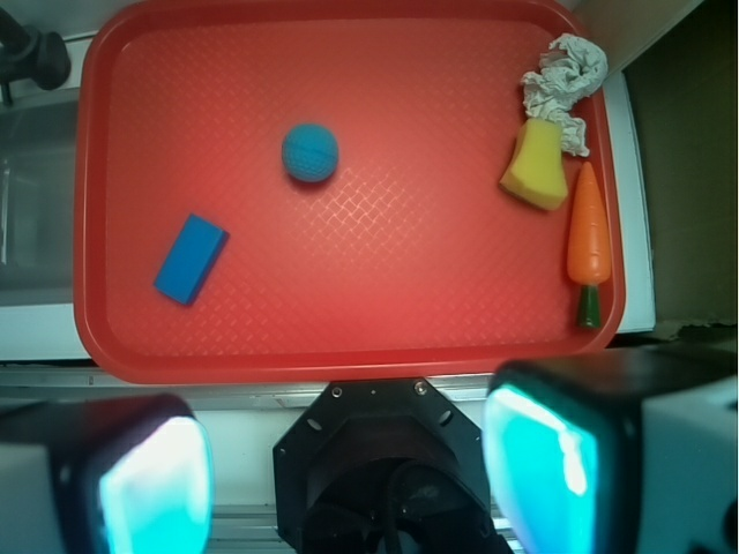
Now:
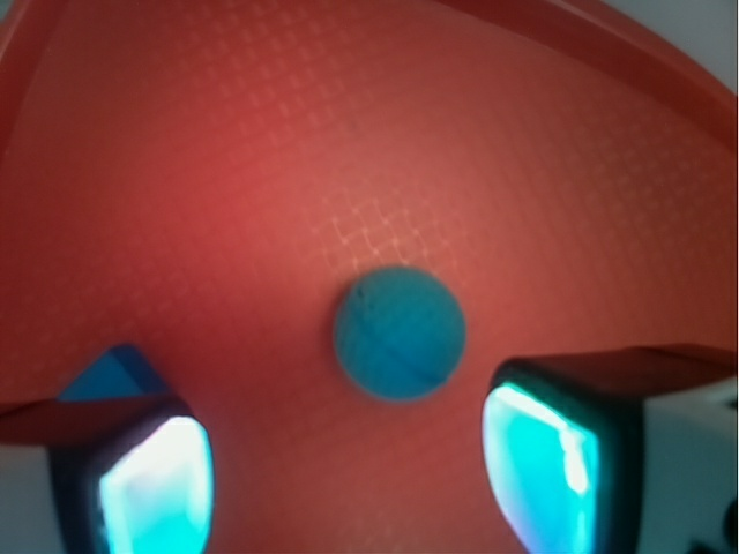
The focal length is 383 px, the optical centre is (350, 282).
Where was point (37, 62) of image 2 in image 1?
[109, 109]
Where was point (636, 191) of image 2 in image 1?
[415, 56]
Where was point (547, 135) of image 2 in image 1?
[360, 50]
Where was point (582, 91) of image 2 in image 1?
[370, 23]
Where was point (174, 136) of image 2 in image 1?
[191, 116]
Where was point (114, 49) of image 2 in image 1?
[147, 89]
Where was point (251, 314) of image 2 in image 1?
[254, 179]
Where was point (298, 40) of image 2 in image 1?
[231, 55]
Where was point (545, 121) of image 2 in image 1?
[357, 44]
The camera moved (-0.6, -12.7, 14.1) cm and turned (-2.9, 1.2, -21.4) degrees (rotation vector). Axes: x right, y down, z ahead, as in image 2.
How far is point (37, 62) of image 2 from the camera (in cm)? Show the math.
In image 1: (109, 109)
Lens distortion: too large to triangulate
Estimated depth ≈ 13.8 cm
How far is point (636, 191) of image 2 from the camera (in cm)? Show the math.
In image 1: (415, 56)
Lens distortion: too large to triangulate
Estimated depth ≈ 14.6 cm
